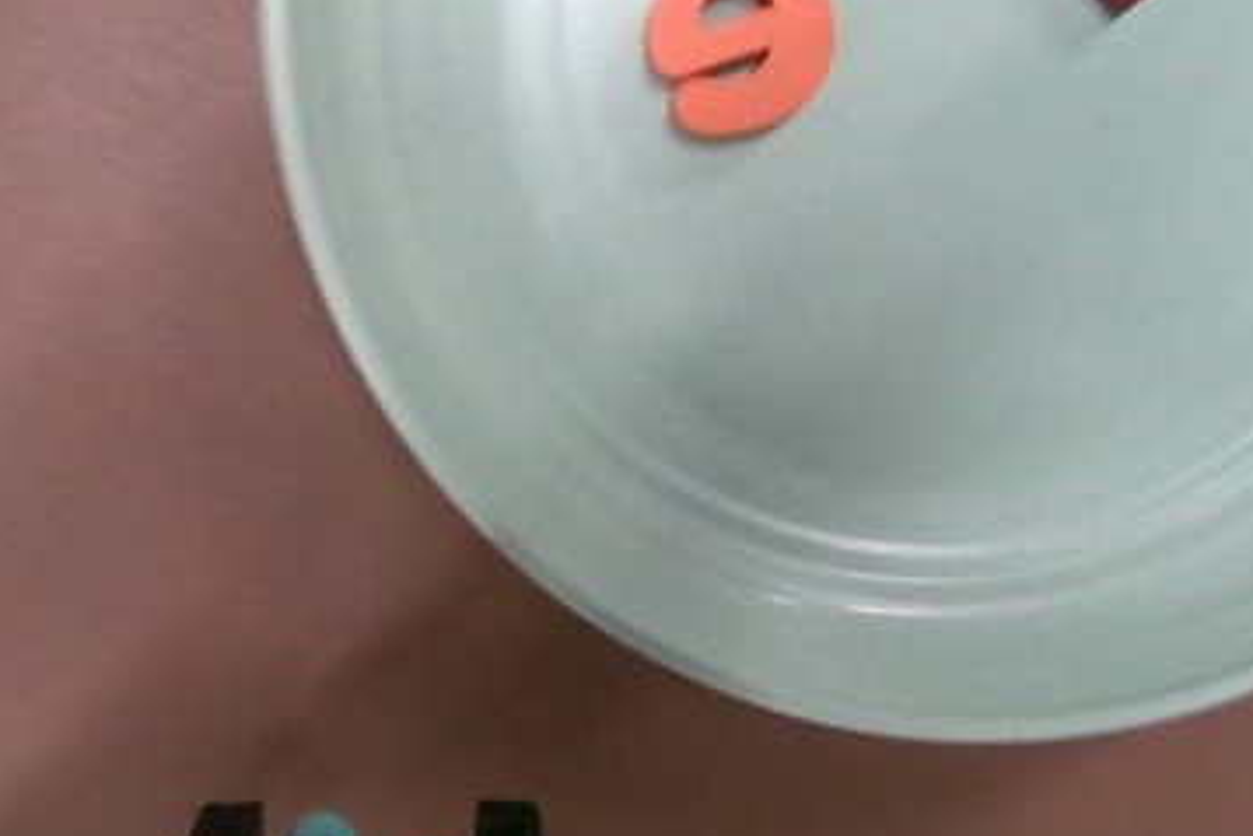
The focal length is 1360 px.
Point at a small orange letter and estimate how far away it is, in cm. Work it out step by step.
Position in the image: (743, 71)
Opposite edges: (658, 69), (831, 1)
Apparent size = √((831 - 658)² + (69 - 1)²) = 186 px
True size ≈ 2.5 cm
Distance = focal length × true size / apparent size = 1360 × 2.5 / 186 = 18.3 cm
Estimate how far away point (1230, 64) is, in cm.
19.2
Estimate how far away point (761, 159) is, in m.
0.19
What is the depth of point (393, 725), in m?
0.21
